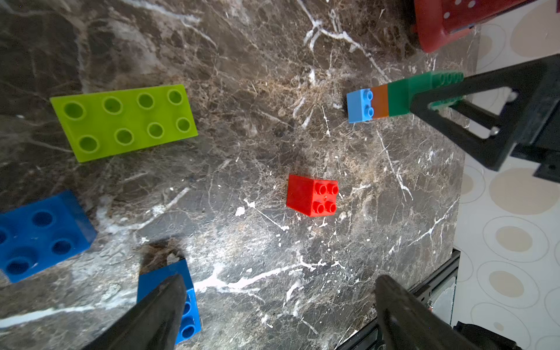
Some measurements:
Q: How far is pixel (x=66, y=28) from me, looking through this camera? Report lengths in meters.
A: About 0.110 meters.
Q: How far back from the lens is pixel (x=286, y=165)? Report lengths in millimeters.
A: About 202 millimeters.
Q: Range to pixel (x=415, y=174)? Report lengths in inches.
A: About 14.2 inches.
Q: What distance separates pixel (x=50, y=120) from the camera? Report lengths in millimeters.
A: About 110 millimeters.
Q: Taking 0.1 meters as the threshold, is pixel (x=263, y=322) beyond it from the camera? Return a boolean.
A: True
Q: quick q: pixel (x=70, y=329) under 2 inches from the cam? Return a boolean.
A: False
